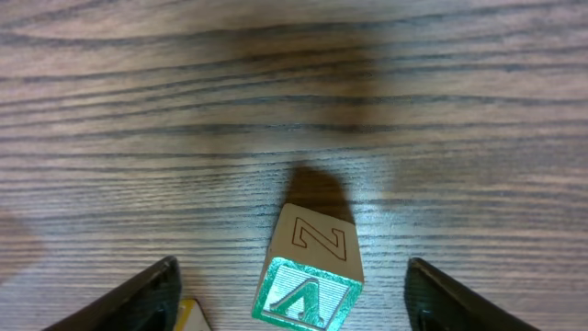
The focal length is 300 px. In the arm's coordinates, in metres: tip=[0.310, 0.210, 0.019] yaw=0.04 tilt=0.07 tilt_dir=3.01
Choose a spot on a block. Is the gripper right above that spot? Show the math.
Block: pixel (310, 279)
Going straight down, the gripper lands at: (290, 273)
Error right in the picture ≈ 0.007 m
Error up in the picture ≈ 0.000 m
Picture right, in the arm's axes = (cos(yaw), sin(yaw)) = (cos(0.04), sin(0.04)) = (0.999, 0.040)
Picture up, in the arm's axes = (-sin(yaw), cos(yaw)) = (-0.040, 0.999)
Move = error right × picture right + error up × picture up = 0.007 × (0.999, 0.040) + 0.000 × (-0.040, 0.999) = (0.007, 0.000) m
Target = tip + move = (0.310, 0.210) + (0.007, 0.000) = (0.317, 0.210) m
Length of the move = √(0.007² + 0.000²) = 0.007 m
Lined up (within 0.02 m)? 0.007 < 0.02, so yes
